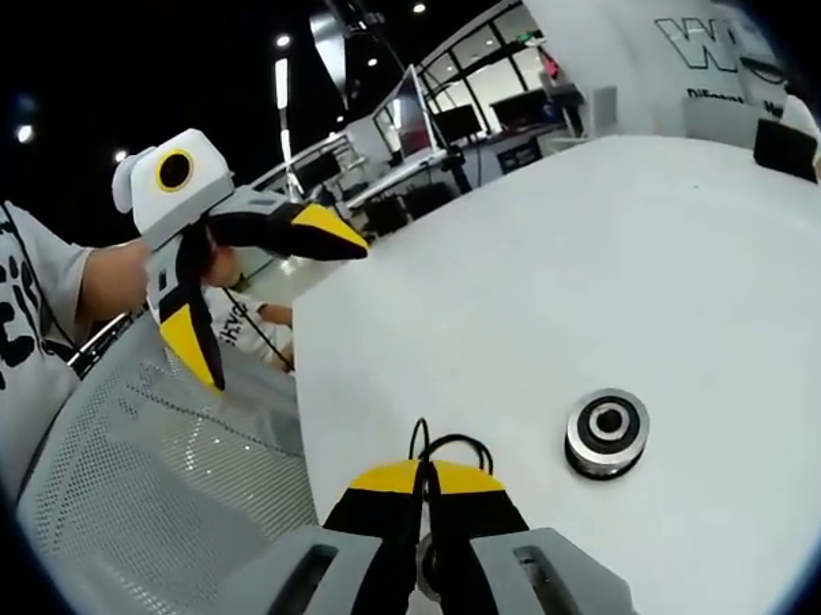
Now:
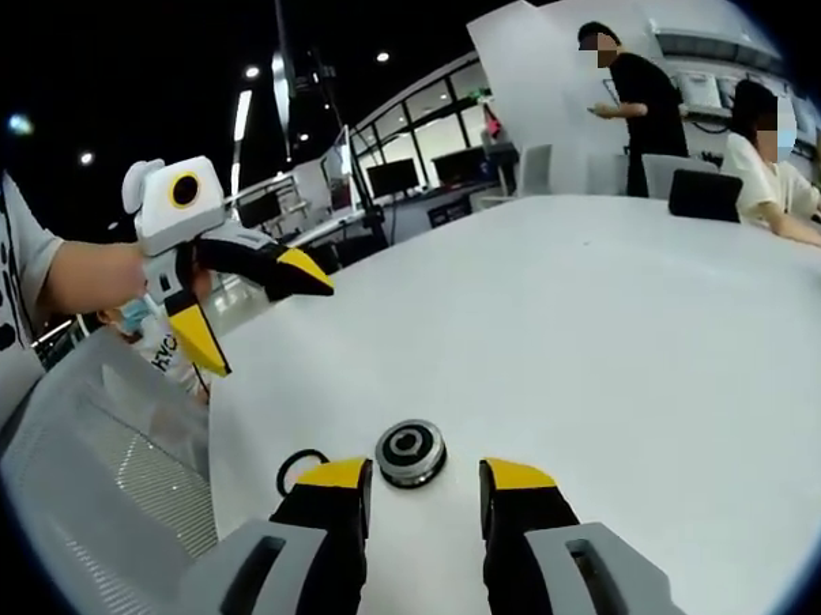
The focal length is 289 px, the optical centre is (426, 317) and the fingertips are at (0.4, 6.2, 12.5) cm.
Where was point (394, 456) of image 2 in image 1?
[592, 438]
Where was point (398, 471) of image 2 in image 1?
[594, 458]
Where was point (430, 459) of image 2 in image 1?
[635, 446]
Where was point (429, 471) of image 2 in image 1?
[627, 461]
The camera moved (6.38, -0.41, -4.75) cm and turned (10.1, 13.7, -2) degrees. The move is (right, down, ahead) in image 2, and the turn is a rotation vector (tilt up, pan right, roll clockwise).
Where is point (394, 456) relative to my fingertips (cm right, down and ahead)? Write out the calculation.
Match in image 1: (592, 438)
Lens distortion: too large to triangulate
Depth by eye ≈ 15.4 cm
Right of the camera ≈ -1.9 cm
Down from the camera ≈ 8.1 cm
Offset = (right, down, depth) - fingertips = (-1.9, 8.1, 15.4) - (0.4, 6.2, 12.5) = (-2.3, 1.9, 2.9) cm
Would the fingertips close on that exact spot? no
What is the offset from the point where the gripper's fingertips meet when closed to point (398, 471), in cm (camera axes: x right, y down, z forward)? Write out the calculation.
Match in image 1: (594, 458)
Lens distortion: too large to triangulate
Depth by eye ≈ 14.6 cm
Right of the camera ≈ -1.6 cm
Down from the camera ≈ 8.7 cm
Offset = (right, down, depth) - fingertips = (-1.6, 8.7, 14.6) - (0.4, 6.2, 12.5) = (-2.0, 2.5, 2.1) cm
Would the fingertips close on that exact spot? no
